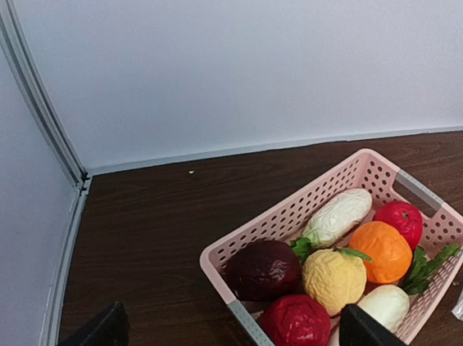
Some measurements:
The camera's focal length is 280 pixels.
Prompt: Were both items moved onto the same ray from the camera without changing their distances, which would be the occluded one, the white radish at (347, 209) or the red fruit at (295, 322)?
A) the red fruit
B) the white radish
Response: B) the white radish

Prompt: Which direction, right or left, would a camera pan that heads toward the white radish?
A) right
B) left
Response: A) right

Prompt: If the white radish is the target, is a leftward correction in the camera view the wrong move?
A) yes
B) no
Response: A) yes

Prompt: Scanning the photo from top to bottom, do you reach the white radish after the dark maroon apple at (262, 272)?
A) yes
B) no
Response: B) no

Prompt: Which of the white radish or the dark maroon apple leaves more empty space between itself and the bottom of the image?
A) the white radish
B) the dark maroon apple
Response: A) the white radish

